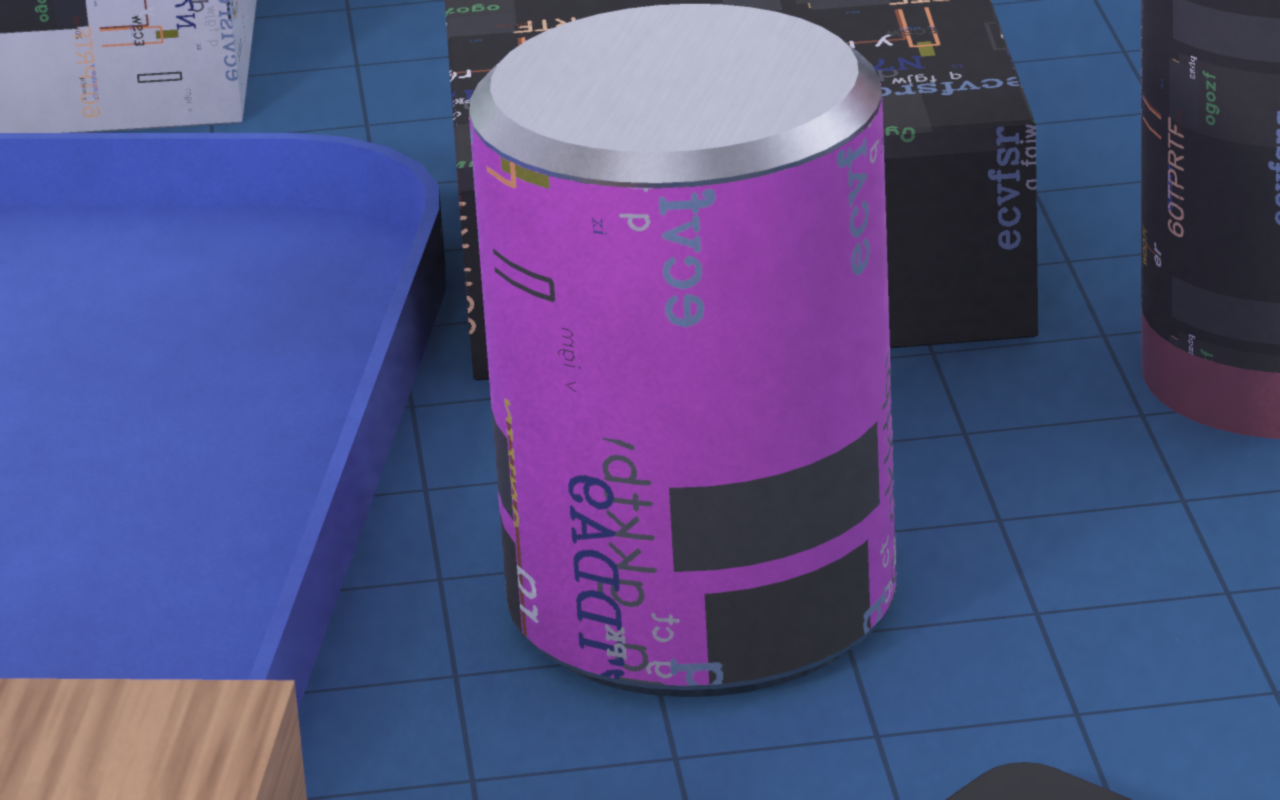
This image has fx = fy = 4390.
The surface at (21,785) or the surface at (1156,525), which one's closer? Format: JSON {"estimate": "surface at (21,785)"}
The surface at (1114,386) or the surface at (725,300), which one's closer? Format: JSON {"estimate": "surface at (725,300)"}
The surface at (309,24) or the can at pixel (688,345), which one's closer? Format: JSON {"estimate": "can at pixel (688,345)"}
Measure the can at pixel (688,345) to the surface at (1114,386), straight line. Measure in centimeters. Format: JSON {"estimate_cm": 16.4}
please estimate depth for the surface at (907,468)
Measure in centimeters. Format: JSON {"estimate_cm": 88.1}
How far away does the surface at (617,70) sit from the point where this was shot? Measure in centimeters. Format: JSON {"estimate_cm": 78.9}
Report the point-to-point distance between the surface at (21,785) and the surface at (617,70). Measure in centimeters. Format: JSON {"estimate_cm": 18.7}
